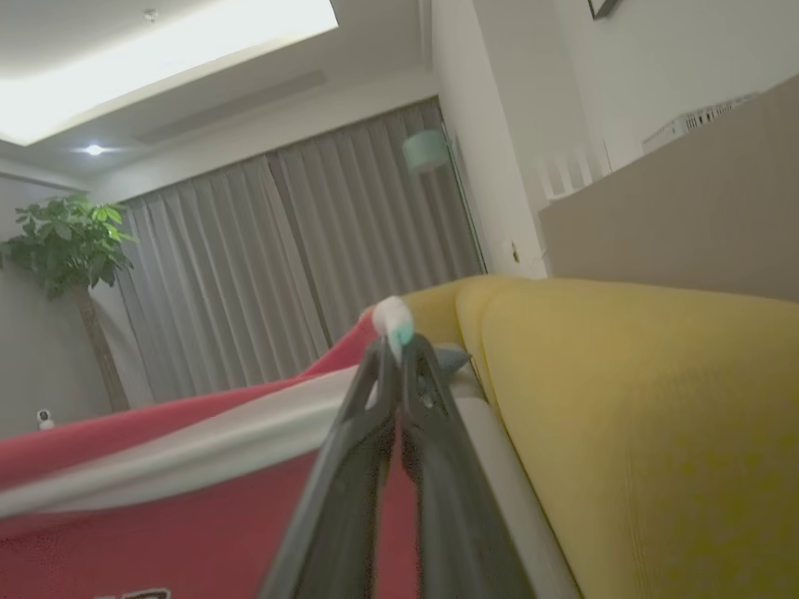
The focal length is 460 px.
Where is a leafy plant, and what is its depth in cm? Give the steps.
Location: (65, 249)
Endpoints: (50, 199), (71, 287)
Span in pixels = √((71 - 50)² + (287 - 199)²) = 90 px
Actual span ≈ 60.9 cm
Depth = focal length · actual span / span in pixels = 460 · 60.9 / 90 = 311.3 cm
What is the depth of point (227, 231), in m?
3.808
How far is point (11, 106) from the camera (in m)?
2.662
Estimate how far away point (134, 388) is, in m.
3.717
